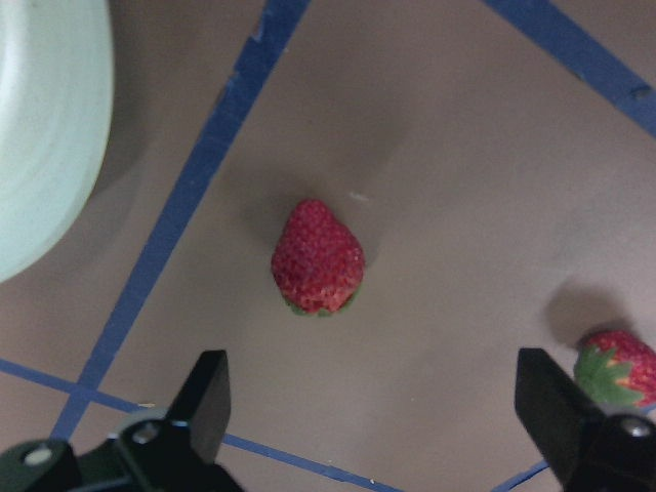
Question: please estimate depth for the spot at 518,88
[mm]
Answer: 139 millimetres

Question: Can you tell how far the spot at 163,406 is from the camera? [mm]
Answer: 233 millimetres

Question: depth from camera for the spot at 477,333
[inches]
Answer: 7.9 inches

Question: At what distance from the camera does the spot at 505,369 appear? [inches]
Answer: 8.5 inches

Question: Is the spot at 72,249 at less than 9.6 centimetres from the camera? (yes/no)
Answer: no

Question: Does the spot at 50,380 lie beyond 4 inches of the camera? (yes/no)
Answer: yes

